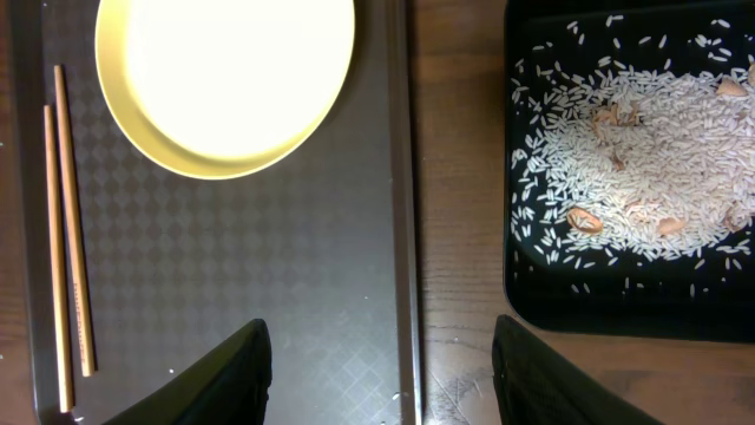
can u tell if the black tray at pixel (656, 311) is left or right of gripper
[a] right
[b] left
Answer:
a
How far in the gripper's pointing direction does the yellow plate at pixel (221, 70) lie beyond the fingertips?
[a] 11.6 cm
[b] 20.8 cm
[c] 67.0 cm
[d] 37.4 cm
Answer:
b
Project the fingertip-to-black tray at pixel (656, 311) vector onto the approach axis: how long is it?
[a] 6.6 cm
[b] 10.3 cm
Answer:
b
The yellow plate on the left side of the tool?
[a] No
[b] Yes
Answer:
b
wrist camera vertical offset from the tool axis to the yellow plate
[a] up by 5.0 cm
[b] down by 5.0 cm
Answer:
a
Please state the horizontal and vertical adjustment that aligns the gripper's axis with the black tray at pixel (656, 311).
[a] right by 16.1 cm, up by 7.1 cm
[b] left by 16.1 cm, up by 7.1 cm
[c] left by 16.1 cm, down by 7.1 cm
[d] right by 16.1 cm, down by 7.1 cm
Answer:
d
